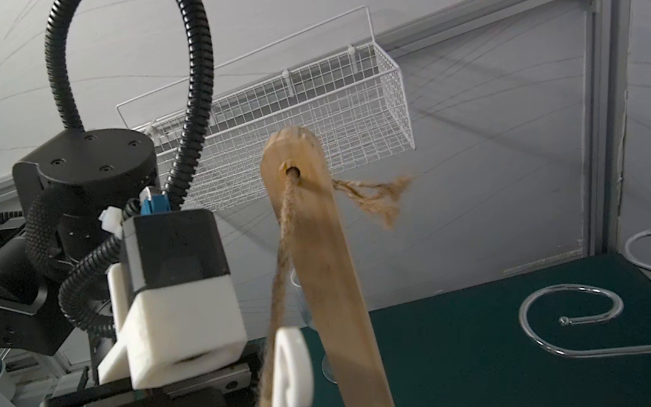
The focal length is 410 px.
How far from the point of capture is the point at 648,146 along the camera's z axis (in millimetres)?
586

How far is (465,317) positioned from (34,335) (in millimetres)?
609

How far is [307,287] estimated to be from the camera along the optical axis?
0.19 metres

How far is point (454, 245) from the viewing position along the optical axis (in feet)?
2.27

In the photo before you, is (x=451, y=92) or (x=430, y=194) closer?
(x=451, y=92)

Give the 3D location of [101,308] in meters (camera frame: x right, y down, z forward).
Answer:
(-0.116, 0.051, 0.192)

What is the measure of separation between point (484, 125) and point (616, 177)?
192mm

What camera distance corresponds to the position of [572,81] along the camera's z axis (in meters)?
0.60

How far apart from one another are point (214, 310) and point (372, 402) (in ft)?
0.47

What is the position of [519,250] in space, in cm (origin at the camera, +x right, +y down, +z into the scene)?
(29.3, 6.9, 70.4)

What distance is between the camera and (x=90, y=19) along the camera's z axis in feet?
1.61

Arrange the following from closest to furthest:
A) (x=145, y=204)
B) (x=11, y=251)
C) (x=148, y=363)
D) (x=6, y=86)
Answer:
(x=148, y=363)
(x=145, y=204)
(x=11, y=251)
(x=6, y=86)

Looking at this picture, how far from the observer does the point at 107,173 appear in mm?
178

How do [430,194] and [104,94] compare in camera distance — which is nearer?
[104,94]

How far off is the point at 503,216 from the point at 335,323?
542mm

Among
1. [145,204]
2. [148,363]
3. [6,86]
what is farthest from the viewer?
[6,86]

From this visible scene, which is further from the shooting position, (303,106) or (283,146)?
(303,106)

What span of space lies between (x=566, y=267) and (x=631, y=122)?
0.722 ft

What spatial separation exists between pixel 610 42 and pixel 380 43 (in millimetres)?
271

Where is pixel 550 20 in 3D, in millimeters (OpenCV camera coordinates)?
(264, -207, 561)

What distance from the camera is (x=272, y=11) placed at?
519 millimetres

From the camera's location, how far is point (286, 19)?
1.723 feet

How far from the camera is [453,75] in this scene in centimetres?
57.8
